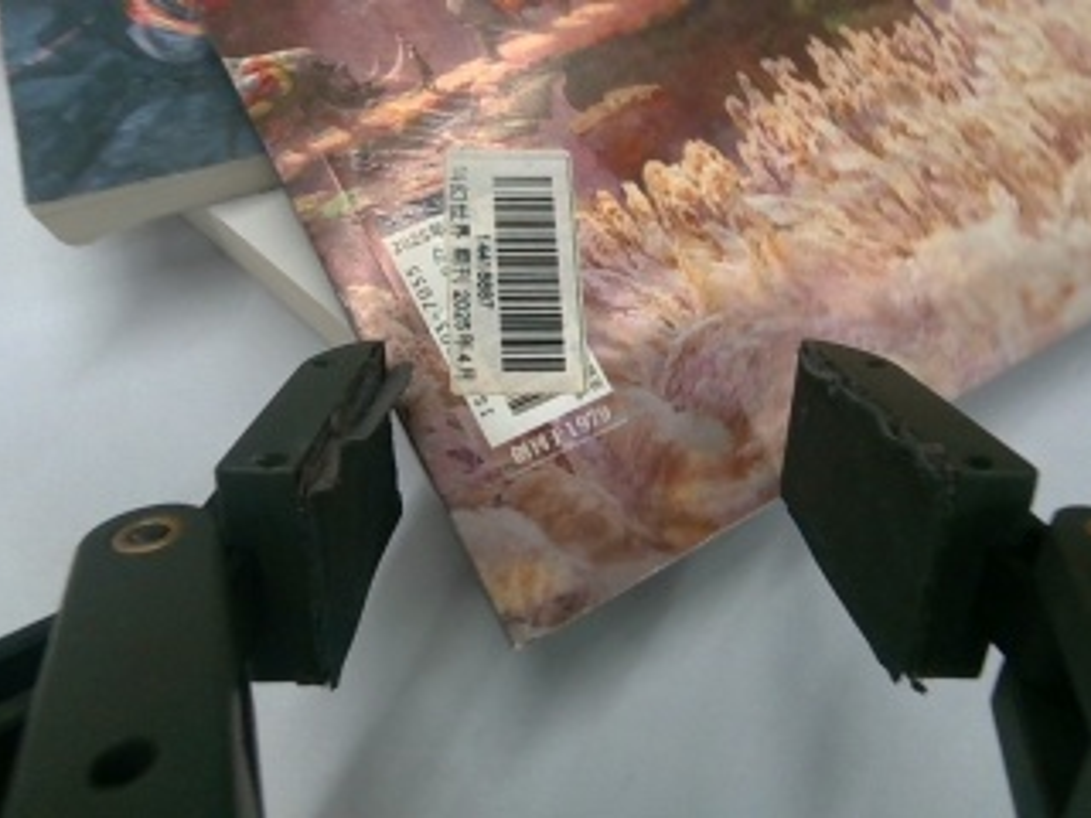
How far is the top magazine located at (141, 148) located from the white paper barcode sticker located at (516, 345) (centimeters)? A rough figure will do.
I'd say 7 cm.
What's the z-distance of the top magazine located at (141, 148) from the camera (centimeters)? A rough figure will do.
The top magazine located at (141, 148) sits about 12 cm away.
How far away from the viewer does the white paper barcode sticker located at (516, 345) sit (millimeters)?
Its depth is about 96 mm.
